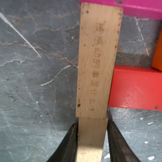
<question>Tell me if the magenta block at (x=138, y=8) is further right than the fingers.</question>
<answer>Yes.</answer>
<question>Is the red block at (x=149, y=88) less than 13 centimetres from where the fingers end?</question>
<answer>Yes.</answer>
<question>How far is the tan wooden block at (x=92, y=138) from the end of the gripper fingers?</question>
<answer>0.014 metres.</answer>
